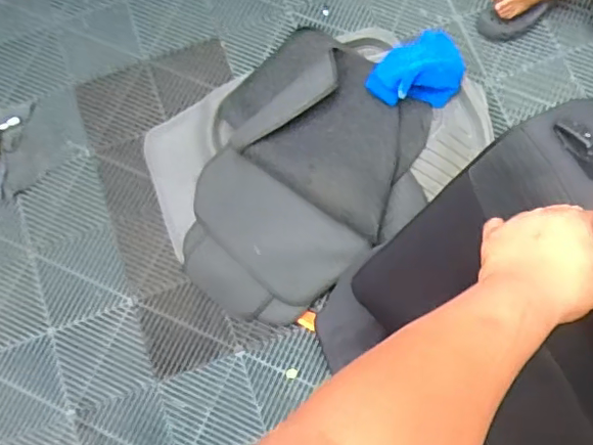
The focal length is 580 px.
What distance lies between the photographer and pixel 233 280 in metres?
1.362

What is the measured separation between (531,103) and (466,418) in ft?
4.111

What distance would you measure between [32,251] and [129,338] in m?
0.335

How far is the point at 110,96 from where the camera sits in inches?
60.80

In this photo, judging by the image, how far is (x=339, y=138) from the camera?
1.366m

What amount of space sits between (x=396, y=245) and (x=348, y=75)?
617mm

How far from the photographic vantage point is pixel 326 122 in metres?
1.378

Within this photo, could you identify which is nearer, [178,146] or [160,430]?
[160,430]

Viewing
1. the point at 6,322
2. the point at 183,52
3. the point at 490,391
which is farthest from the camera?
the point at 183,52

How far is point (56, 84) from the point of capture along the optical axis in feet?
5.217

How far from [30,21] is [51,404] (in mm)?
1014

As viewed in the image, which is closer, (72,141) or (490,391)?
(490,391)

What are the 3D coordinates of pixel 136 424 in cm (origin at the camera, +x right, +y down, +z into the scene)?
(-34.9, 44.4, 132.3)

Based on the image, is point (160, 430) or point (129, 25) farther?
point (129, 25)

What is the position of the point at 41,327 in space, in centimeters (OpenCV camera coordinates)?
(-58.1, 24.2, 139.9)

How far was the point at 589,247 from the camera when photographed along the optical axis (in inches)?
17.68

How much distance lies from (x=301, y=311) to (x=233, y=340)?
6.58 inches

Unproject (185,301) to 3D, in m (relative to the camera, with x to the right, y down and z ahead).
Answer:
(-0.254, 0.182, 1.377)

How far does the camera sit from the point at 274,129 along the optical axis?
1.341 metres

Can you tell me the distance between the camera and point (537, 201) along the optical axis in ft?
1.975

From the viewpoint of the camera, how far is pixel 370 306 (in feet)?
3.439

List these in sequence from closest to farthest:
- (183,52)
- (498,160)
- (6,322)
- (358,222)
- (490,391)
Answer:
1. (490,391)
2. (498,160)
3. (358,222)
4. (6,322)
5. (183,52)

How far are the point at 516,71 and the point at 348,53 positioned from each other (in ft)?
1.414
